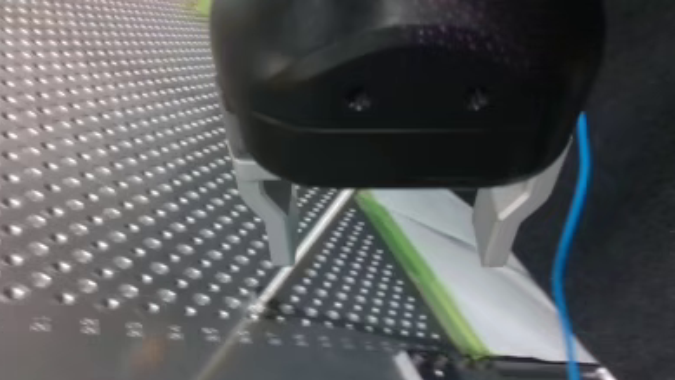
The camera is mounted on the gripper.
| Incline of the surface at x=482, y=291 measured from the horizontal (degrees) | 1 |
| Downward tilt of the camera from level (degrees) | 19 |
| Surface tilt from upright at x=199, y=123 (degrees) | 90 |
